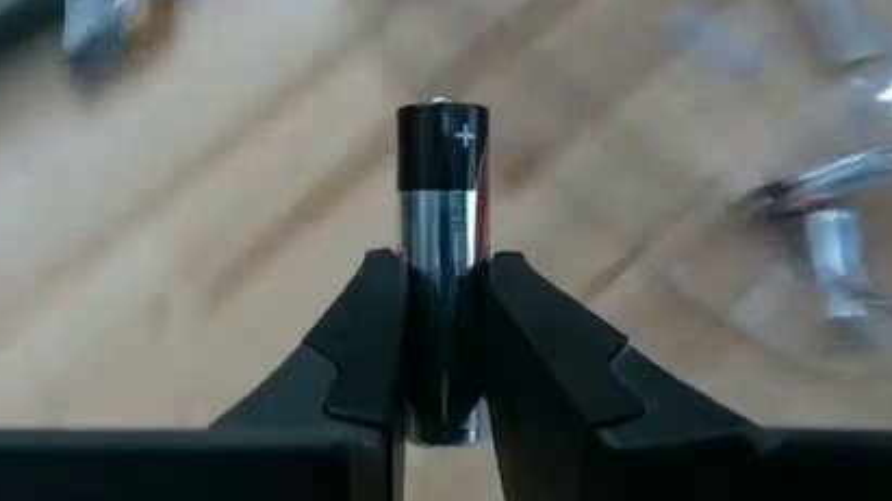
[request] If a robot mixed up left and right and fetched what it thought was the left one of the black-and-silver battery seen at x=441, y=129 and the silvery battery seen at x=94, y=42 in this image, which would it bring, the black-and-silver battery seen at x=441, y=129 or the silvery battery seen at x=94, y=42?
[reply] the black-and-silver battery
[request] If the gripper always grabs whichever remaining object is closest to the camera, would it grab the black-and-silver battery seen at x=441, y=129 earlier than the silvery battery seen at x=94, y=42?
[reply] yes
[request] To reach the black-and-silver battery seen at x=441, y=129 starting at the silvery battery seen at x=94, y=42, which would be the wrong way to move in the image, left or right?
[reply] left
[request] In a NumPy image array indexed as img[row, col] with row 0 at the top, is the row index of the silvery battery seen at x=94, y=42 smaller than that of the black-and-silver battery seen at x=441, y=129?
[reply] yes
